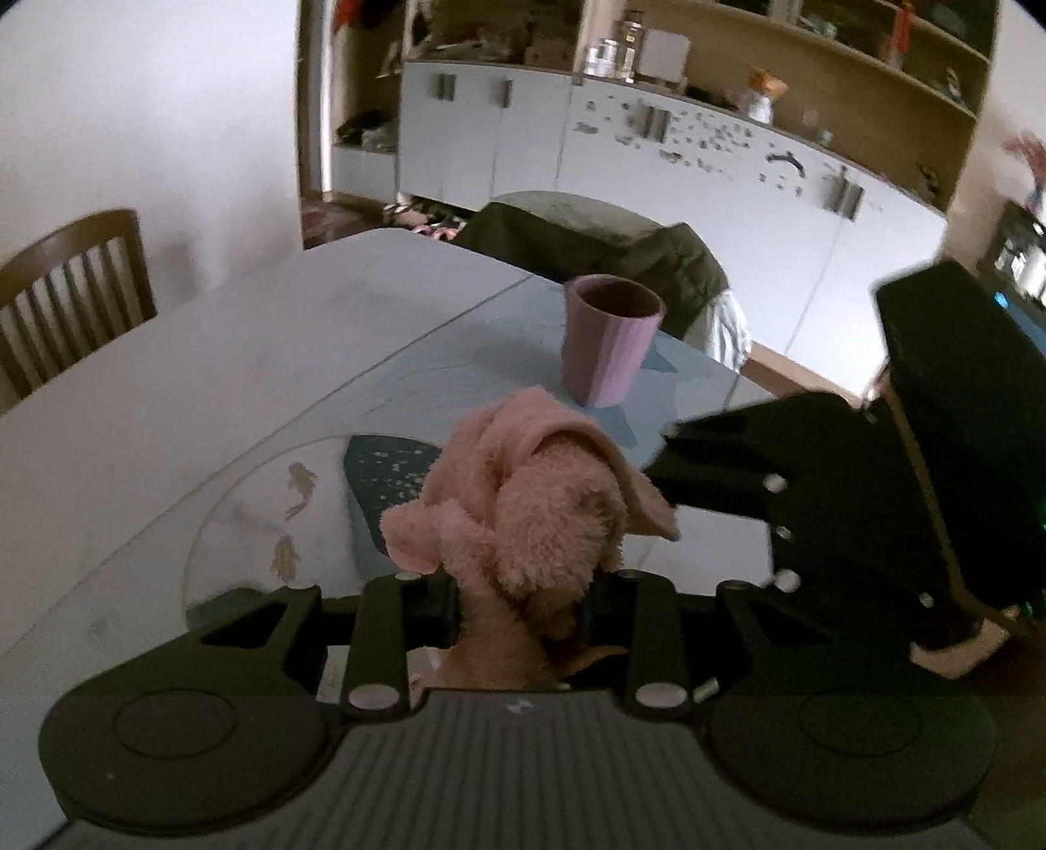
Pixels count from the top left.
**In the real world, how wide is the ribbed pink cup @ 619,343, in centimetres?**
Roughly 7.6 centimetres.

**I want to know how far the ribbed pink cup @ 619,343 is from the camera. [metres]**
Roughly 0.384 metres.

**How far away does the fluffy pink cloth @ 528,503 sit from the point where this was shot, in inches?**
Roughly 4.8 inches.

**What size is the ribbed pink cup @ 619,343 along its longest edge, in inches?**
Roughly 4.6 inches.

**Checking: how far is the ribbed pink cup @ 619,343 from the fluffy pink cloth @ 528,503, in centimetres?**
Roughly 28.9 centimetres.

